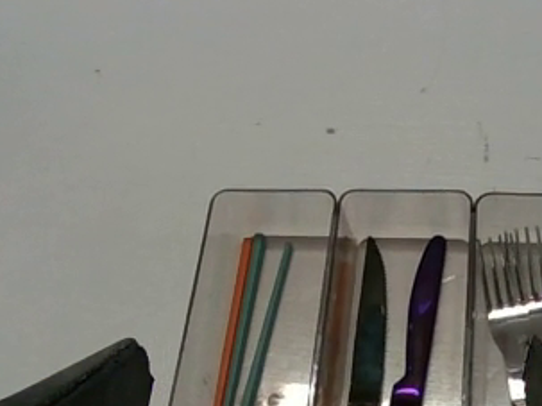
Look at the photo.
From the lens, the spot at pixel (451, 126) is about 49 cm away.
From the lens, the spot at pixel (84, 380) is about 12 cm away.
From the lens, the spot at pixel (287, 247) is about 47 cm away.
